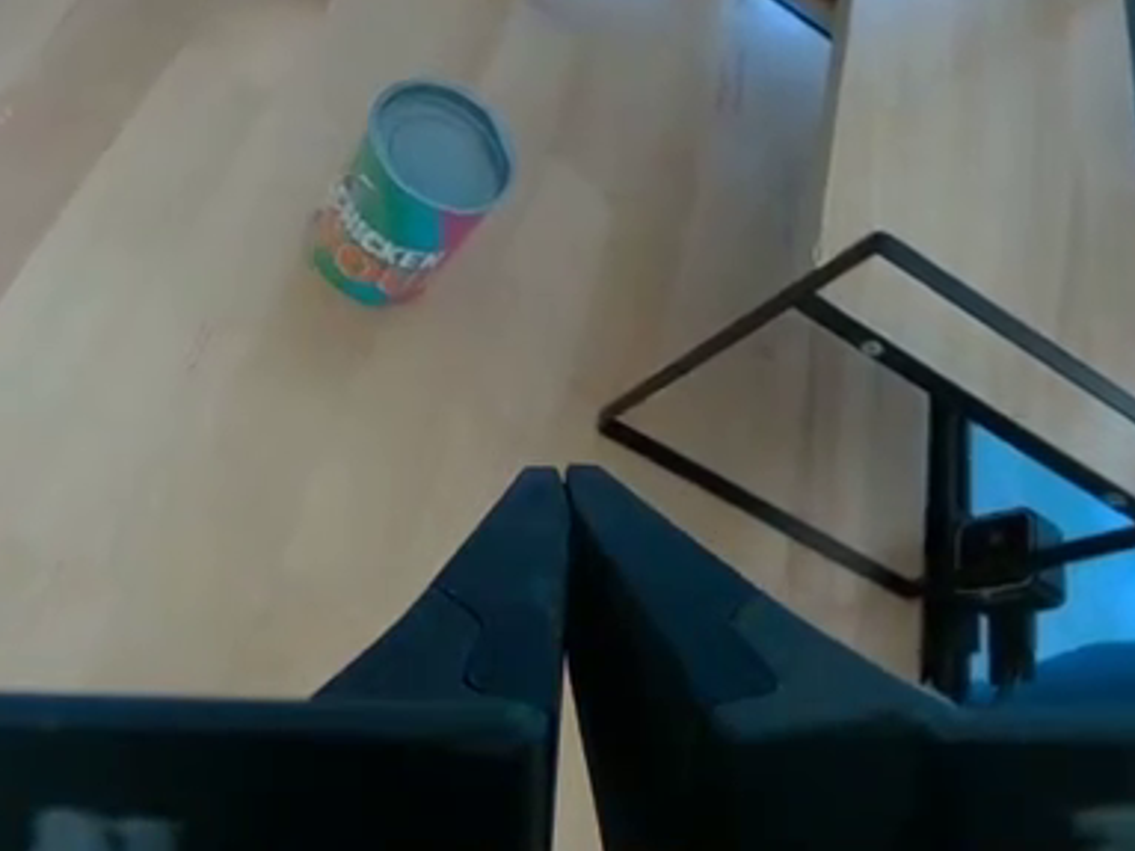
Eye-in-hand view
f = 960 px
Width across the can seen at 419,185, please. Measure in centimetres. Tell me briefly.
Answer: The true width of the can seen at 419,185 is 5.5 cm.
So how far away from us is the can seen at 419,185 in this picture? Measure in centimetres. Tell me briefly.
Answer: The z-distance from the camera to the can seen at 419,185 is 38.0 cm.
